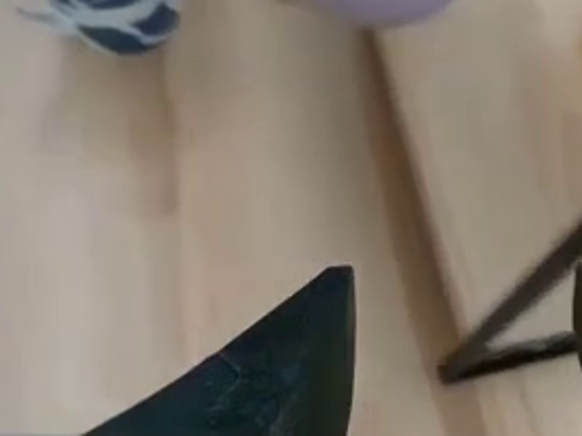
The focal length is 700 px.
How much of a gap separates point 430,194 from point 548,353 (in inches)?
4.12

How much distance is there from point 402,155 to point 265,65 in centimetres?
9.9

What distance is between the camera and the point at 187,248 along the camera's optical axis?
372 millimetres

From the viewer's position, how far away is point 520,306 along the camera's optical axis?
0.253 m

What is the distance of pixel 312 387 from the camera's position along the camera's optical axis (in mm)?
75

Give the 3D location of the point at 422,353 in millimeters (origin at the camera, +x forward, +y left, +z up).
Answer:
(357, -68, -69)

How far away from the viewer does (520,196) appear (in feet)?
1.134

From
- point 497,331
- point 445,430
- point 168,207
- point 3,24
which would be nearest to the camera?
point 497,331

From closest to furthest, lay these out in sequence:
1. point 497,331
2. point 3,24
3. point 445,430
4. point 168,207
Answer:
1. point 497,331
2. point 445,430
3. point 168,207
4. point 3,24

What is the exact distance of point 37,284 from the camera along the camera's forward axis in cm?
36.0

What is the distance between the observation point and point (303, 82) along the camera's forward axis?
41.8 centimetres

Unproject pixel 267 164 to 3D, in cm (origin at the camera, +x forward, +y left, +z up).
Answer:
(39.4, 1.1, 3.0)

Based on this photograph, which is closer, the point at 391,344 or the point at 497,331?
the point at 497,331

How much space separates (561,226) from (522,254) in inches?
1.11

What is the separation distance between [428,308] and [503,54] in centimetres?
15.0

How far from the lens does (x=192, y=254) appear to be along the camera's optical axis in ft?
1.217

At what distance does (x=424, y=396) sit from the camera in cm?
34.9

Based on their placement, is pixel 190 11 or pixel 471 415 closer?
pixel 471 415

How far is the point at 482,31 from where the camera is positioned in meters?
0.385

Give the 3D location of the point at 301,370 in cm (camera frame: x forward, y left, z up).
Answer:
(7.2, -0.1, -1.5)

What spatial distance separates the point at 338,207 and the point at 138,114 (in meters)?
0.122

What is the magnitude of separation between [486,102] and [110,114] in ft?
0.677

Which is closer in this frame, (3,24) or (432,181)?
(432,181)
